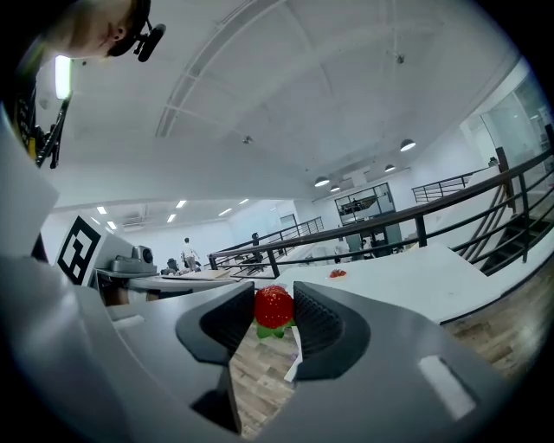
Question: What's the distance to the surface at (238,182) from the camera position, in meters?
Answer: Roughly 3.29 metres.

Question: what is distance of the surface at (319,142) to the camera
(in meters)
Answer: Estimated at 3.89 metres.

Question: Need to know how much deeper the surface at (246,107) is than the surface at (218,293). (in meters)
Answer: Just about 2.07 metres.

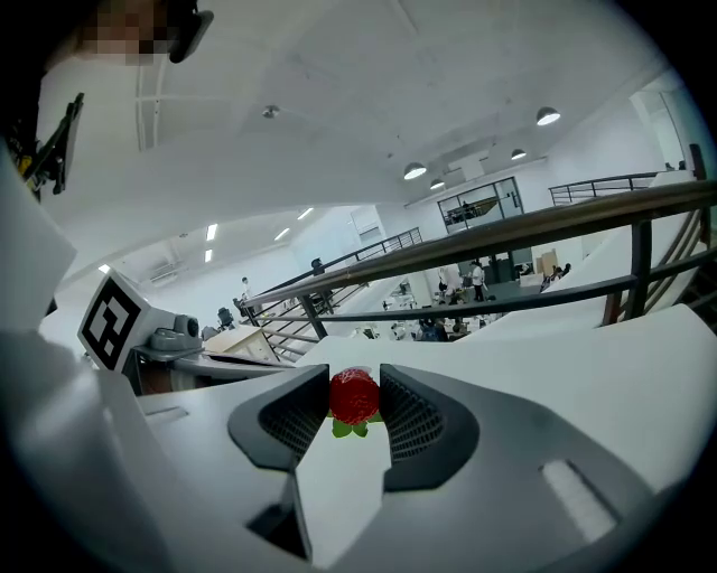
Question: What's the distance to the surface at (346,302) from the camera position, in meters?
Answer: Roughly 3.49 metres.

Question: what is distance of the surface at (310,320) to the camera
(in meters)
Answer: Estimated at 1.02 metres.

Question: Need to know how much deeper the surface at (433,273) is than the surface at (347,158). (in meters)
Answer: Just about 3.30 metres.

